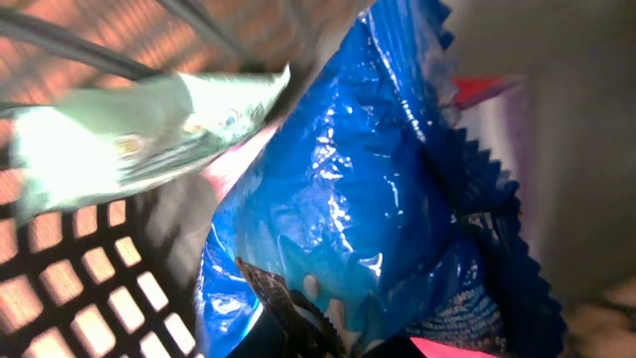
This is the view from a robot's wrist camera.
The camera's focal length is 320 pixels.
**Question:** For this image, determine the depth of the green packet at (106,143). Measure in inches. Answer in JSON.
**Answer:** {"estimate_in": 4.8}

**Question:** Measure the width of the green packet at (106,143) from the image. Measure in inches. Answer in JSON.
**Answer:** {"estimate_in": 1.9}

